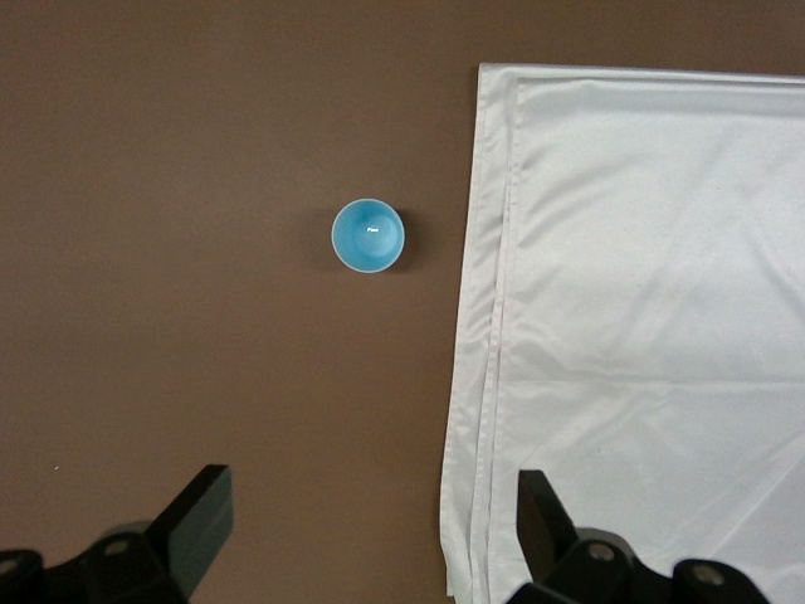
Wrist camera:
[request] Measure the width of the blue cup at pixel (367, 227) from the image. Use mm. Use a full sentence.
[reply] The physical width of the blue cup at pixel (367, 227) comes out to 82 millimetres.
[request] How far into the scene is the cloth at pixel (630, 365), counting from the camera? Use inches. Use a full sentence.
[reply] Looking through the camera, the cloth at pixel (630, 365) is about 23.6 inches away.
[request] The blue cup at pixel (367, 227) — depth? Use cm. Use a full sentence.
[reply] Seen from the camera, the blue cup at pixel (367, 227) lies at a depth of 58.7 centimetres.
